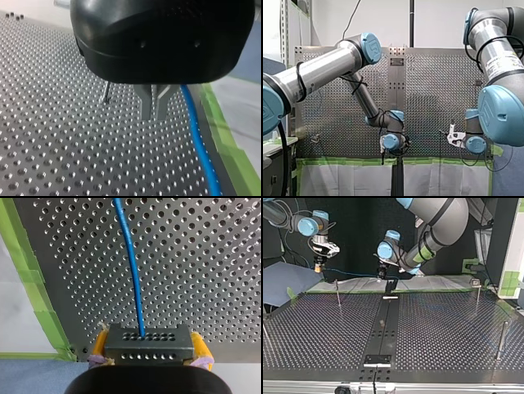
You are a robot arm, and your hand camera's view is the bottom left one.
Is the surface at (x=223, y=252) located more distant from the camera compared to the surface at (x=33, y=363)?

no

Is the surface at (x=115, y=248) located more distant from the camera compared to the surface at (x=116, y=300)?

no

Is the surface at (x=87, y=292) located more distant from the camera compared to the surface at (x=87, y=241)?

yes

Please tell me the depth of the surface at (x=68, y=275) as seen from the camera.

about 419 millimeters

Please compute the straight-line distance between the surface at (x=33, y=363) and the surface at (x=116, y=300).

about 350 millimeters

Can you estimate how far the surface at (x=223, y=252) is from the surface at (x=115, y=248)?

about 159 millimeters

